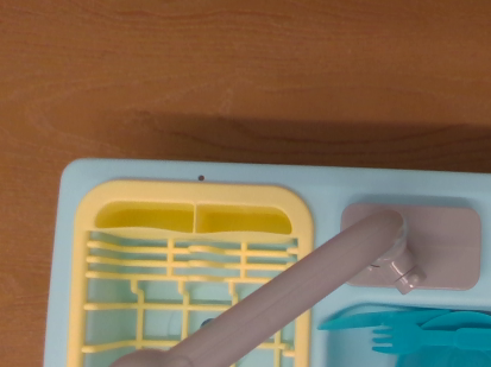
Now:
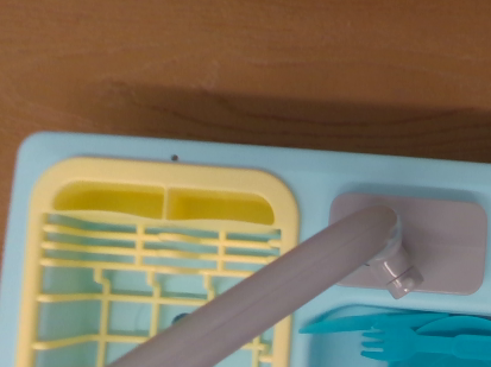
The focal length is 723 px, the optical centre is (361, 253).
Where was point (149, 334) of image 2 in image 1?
[180, 337]
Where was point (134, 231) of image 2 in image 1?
[166, 245]
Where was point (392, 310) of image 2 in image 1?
[399, 308]
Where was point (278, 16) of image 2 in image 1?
[285, 47]
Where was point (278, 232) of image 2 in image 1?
[295, 240]
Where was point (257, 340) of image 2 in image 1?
[278, 340]
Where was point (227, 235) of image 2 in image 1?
[248, 246]
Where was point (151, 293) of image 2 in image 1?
[181, 301]
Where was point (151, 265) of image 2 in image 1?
[182, 275]
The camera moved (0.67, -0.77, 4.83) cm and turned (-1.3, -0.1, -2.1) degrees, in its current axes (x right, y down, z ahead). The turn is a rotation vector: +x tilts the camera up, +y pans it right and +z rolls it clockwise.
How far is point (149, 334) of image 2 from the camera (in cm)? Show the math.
Same point in image 1: (180, 337)
Lens distortion: small
With the camera's turn undone = (180, 337) rotated by (1.3, 0.1, 2.1) degrees = (179, 314)
Parallax in x = 179 - 149 = 30 px
Pixels from centre = 179 - 361 = -182 px
Depth = (focal length · move right - pixels from centre · move ahead) / parallax = (723 · 0.67 - (-182) · 4.83) / 30 = (484.41 - (-879.06)) / 30 = 1363.47 / 30 = 45.4 cm
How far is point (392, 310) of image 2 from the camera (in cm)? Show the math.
Same point in image 1: (399, 308)
Lens distortion: small
With the camera's turn undone = (399, 308) rotated by (1.3, 0.1, 2.1) degrees = (398, 293)
Parallax in y = 293 - 310 = -17 px
Pixels from centre = 293 - 253 = 40 px
Depth = (focal length · move down - pixels from centre · move ahead) / parallax = (723 · (-0.77) - 40 · 4.83) / (-17) = (-556.71 - 193.2) / (-17) = -749.91 / (-17) = 44.1 cm
